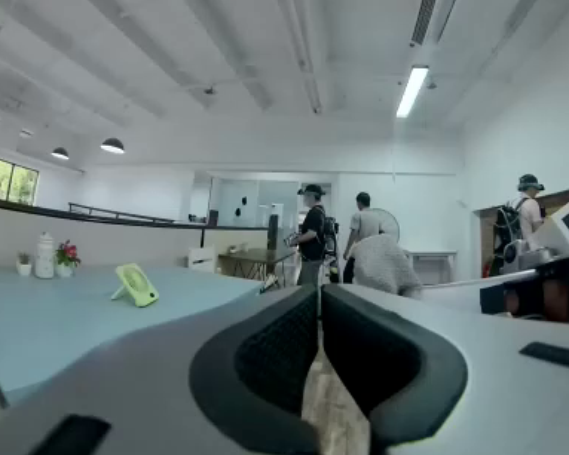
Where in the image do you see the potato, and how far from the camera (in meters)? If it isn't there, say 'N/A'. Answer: N/A
